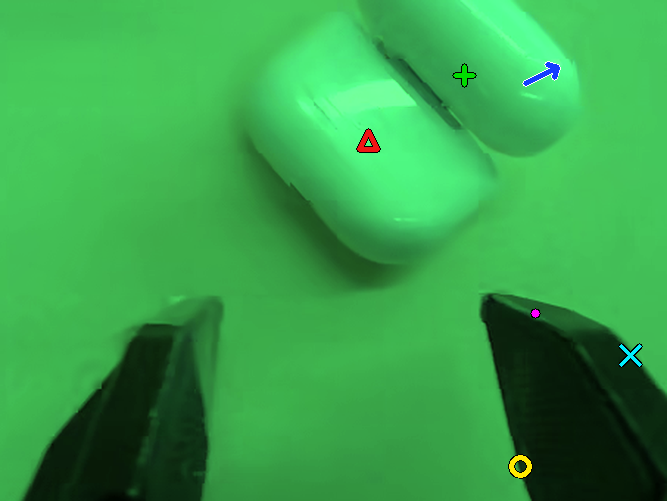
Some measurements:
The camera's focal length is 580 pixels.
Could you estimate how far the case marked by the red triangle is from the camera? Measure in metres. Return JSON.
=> {"estimate_m": 0.108}
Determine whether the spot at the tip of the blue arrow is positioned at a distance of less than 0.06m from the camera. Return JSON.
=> {"estimate": false}
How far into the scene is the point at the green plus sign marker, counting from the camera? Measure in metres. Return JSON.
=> {"estimate_m": 0.104}
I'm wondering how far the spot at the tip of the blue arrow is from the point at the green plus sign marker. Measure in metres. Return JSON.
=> {"estimate_m": 0.015}
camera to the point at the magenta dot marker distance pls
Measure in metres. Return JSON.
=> {"estimate_m": 0.086}
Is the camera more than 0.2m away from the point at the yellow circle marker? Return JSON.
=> {"estimate": false}
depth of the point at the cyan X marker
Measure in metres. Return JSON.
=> {"estimate_m": 0.072}
